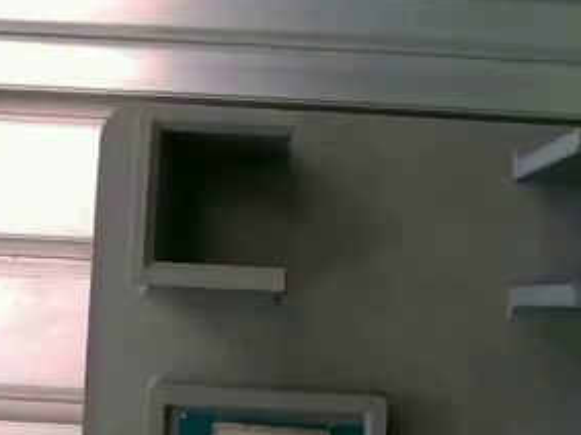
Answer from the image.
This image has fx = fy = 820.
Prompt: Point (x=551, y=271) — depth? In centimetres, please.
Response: 21.5 centimetres, roughly.

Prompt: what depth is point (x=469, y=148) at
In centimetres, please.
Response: About 21.7 centimetres.

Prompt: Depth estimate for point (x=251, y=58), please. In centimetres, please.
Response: Close to 22.1 centimetres.

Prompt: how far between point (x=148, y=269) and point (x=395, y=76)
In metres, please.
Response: 0.093 metres or so.

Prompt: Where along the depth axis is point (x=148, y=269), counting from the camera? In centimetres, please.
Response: It's about 16.9 centimetres away.

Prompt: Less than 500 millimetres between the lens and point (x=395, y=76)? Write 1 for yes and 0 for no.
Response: 1

